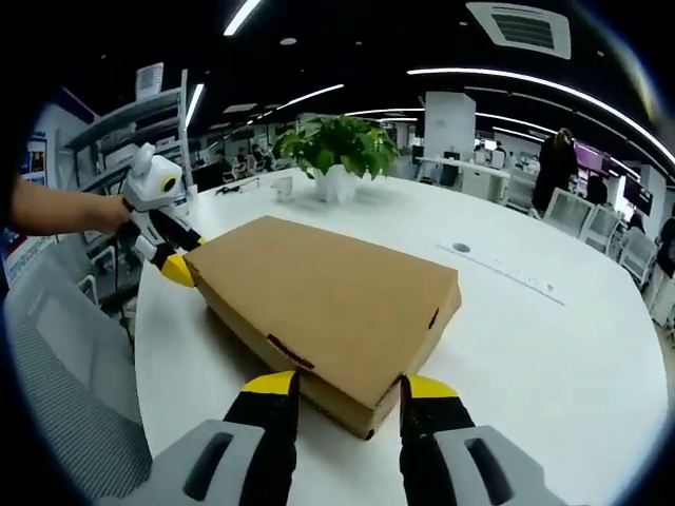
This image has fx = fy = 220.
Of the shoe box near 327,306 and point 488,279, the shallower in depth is the shoe box near 327,306.
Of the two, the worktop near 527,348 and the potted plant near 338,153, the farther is the potted plant.
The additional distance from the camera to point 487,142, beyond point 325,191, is 147.4 inches.
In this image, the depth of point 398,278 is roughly 6.7 inches.
